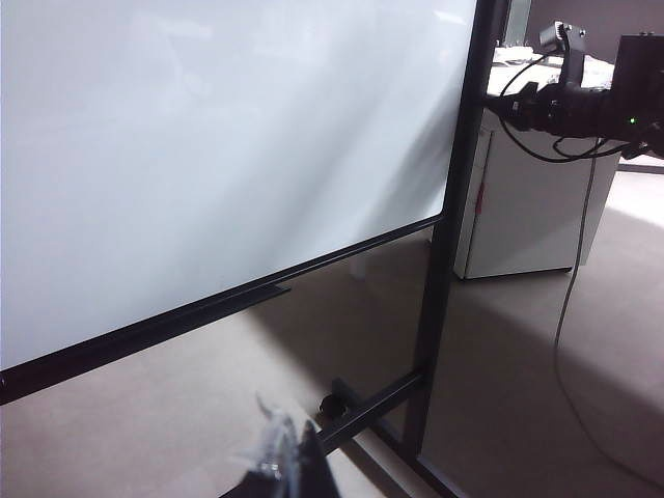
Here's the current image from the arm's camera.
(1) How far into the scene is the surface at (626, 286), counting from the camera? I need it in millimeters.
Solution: Along the camera's viewing axis, the surface at (626, 286) is 1808 millimeters out.
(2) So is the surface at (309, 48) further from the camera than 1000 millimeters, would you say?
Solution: no
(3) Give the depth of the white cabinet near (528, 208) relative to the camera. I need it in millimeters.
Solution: The white cabinet near (528, 208) has a depth from the camera of 1727 millimeters.
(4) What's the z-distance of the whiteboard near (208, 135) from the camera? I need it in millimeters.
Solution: The z-distance from the camera to the whiteboard near (208, 135) is 442 millimeters.
